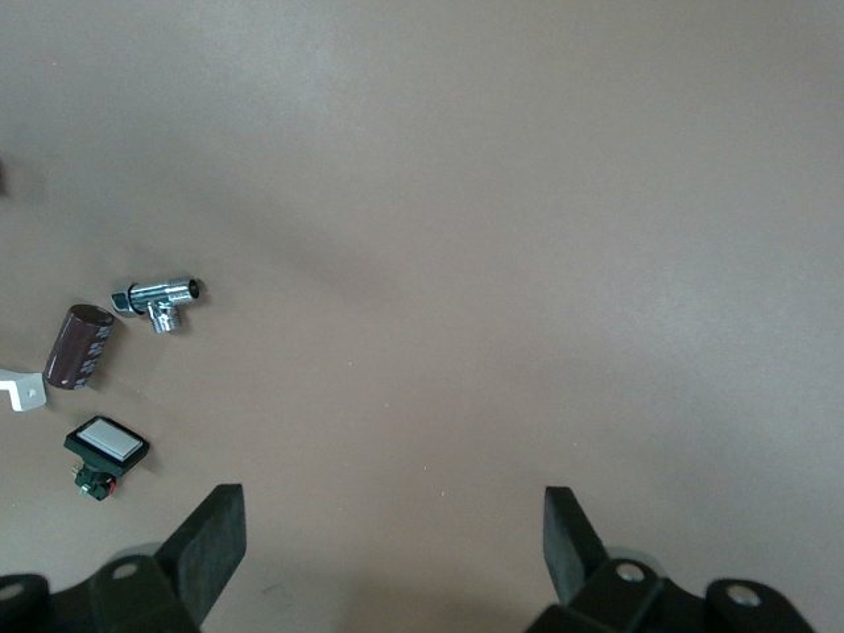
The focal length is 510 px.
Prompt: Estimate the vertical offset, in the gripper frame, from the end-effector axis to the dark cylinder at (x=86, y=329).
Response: 3.9 cm up.

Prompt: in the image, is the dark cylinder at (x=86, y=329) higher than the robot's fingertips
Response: Yes.

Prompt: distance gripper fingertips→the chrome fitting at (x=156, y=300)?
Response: About 28.8 cm.

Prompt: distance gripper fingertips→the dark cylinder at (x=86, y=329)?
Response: About 32.2 cm.

